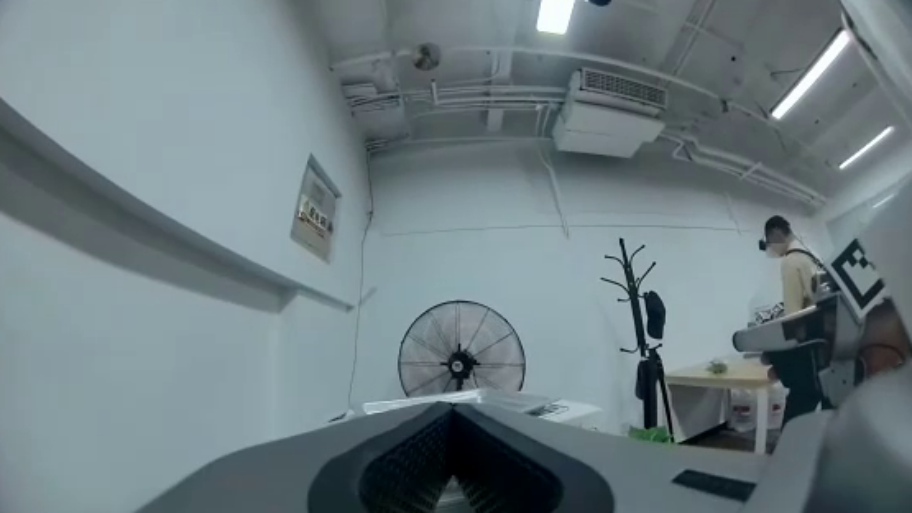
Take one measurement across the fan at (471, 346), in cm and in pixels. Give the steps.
Actual size ≈ 74.7 cm
Edge pixels: (400, 351), (520, 343)
Size in pixels = √((520 − 400)² + (351 − 343)²) = 120 px
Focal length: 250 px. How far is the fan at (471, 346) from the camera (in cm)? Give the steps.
Depth = focal length × actual size / size in pixels = 250 × 74.7 / 120 = 155.6 cm
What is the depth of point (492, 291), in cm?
197.8
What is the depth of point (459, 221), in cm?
218.8
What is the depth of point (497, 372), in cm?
144.8
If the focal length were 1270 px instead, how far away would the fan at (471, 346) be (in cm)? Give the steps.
Depth = focal length × actual size / size in pixels = 1270 × 74.7 / 120 = 790.6 cm
